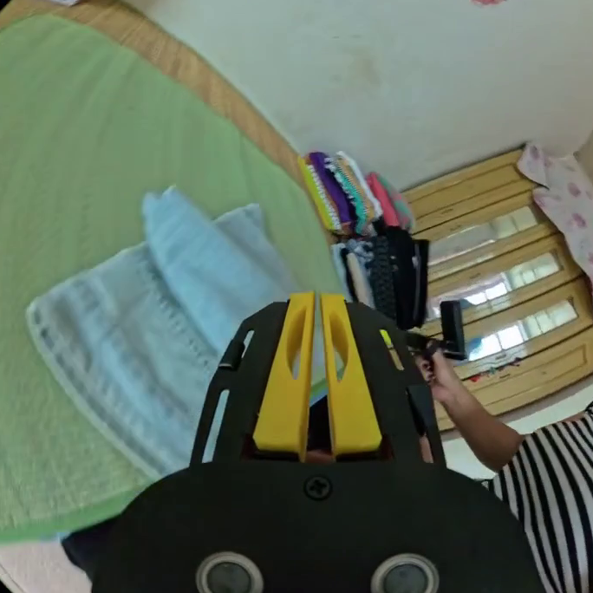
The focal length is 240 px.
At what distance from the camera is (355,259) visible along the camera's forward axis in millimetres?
1092

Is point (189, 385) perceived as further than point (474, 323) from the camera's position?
No

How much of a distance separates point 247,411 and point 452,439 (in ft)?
8.02

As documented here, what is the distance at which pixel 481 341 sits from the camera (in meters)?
1.70

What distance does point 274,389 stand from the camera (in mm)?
76

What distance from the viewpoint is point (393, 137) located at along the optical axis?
4.259 ft

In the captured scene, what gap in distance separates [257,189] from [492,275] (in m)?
2.00

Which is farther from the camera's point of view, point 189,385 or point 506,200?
point 506,200

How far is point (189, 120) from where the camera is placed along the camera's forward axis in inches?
18.84

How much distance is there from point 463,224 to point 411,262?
120.8cm

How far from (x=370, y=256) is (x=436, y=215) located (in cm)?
124.9

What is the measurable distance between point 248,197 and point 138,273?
16.70 inches

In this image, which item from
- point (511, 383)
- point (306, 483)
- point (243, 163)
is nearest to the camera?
point (306, 483)

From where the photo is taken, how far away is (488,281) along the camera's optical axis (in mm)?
1662

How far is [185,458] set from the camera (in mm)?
226

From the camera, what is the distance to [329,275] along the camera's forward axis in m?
1.02

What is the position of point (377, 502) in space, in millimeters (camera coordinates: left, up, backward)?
(-17, -46, -41)

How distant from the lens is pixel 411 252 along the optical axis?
1.03 metres

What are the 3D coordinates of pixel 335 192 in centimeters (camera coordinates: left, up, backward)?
(-20.0, 56.4, -124.2)

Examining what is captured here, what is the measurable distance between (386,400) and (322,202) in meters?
1.30

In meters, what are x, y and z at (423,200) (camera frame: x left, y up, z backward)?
(-1.097, 0.854, -1.873)

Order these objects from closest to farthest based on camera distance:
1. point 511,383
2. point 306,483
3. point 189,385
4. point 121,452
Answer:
1. point 306,483
2. point 121,452
3. point 189,385
4. point 511,383
